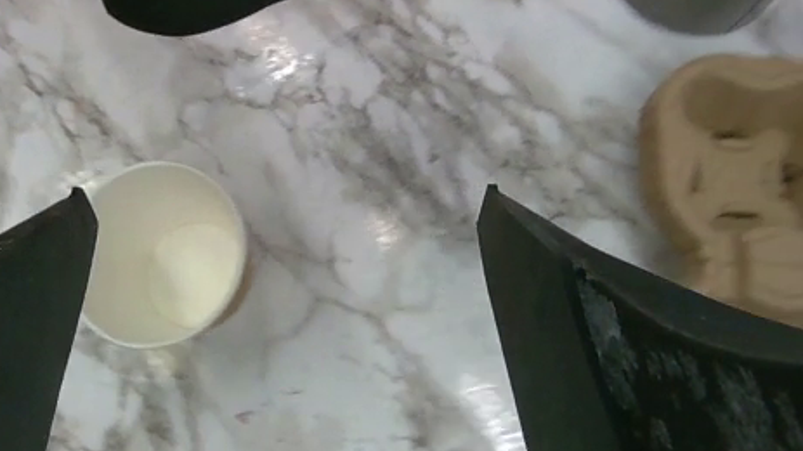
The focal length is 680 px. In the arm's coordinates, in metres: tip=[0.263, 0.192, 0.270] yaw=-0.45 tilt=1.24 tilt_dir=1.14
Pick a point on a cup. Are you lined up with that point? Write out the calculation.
Cup: at (170, 245)
Going straight down, the gripper lands at: (328, 324)
Gap right in the picture ≈ -0.094 m
Gap up in the picture ≈ 0.047 m
Picture right, in the arm's axes = (cos(yaw), sin(yaw)) = (cos(-0.45), sin(-0.45)) = (0.900, -0.435)
Picture up, in the arm's axes = (-sin(yaw), cos(yaw)) = (0.435, 0.900)
Move = gap right × picture right + gap up × picture up = -0.094 × (0.900, -0.435) + 0.047 × (0.435, 0.900) = (-0.064, 0.083) m
Target = tip + move = (0.263, 0.192) + (-0.064, 0.083) = (0.199, 0.275) m
Distance to move = √((-0.064)² + 0.083²) = 0.105 m
Lined up (within 0.02 m)? 0.105 ≥ 0.02, so no
